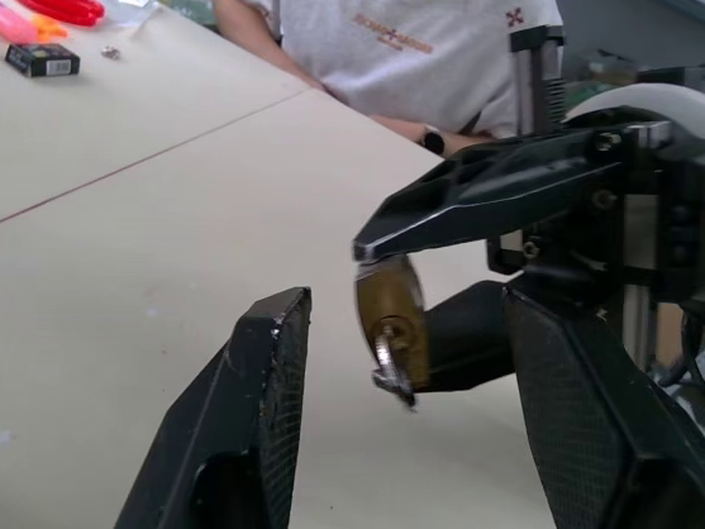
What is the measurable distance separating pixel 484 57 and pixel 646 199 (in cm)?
69.3

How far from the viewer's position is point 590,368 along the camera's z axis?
6.7cm

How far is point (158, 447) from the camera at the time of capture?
0.064 m

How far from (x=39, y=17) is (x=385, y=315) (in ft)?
1.666

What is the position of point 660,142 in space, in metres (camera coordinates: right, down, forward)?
(0.072, -0.029, 0.114)

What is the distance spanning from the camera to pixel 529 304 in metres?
0.095

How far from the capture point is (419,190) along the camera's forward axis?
0.100 metres

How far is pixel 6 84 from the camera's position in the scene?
14.13 inches

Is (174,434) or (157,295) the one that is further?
(157,295)

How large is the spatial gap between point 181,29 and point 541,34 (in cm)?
58.4

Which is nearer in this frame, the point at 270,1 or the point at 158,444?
the point at 158,444

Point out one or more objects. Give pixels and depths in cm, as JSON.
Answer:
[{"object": "key", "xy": [389, 373], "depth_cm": 8.6}, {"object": "brass padlock", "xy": [391, 315], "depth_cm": 8.6}]

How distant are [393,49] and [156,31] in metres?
0.340

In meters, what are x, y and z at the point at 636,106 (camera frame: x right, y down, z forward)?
(0.078, -0.044, 0.135)

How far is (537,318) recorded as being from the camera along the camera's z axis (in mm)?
90

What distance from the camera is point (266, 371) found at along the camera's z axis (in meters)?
0.071

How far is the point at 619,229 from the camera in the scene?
12.1 cm

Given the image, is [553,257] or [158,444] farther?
[553,257]
